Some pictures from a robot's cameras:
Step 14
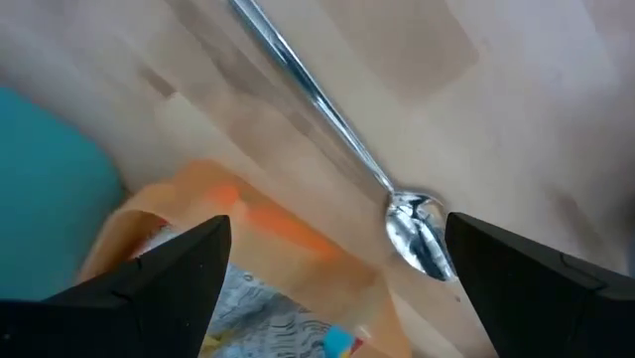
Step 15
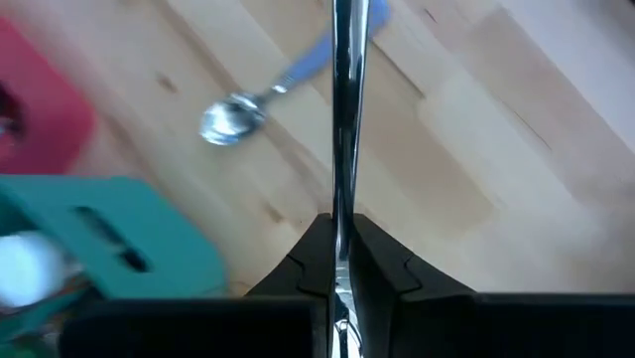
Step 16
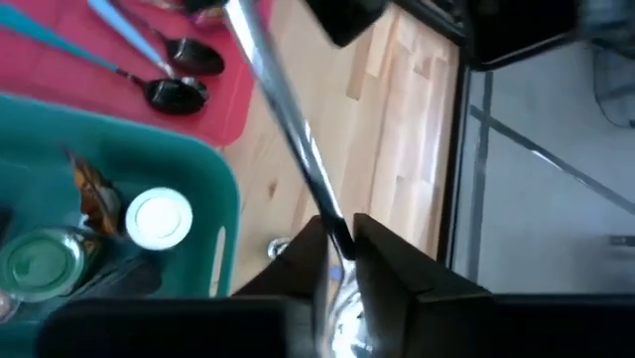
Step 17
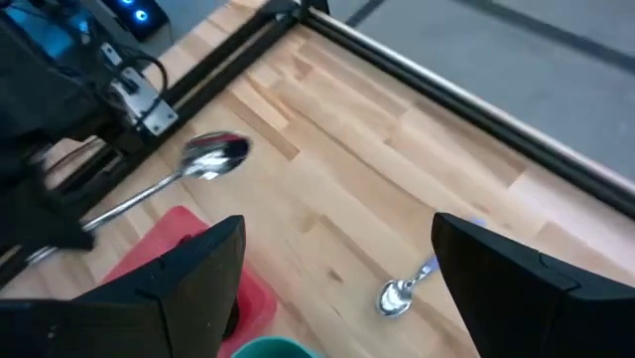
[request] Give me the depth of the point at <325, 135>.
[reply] 19.4 inches
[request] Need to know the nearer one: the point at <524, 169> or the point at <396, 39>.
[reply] the point at <524, 169>
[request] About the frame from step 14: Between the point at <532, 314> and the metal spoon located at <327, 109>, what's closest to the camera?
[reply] the point at <532, 314>
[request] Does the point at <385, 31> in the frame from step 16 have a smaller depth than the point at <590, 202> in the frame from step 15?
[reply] no
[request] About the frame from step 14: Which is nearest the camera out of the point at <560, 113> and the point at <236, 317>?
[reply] the point at <560, 113>
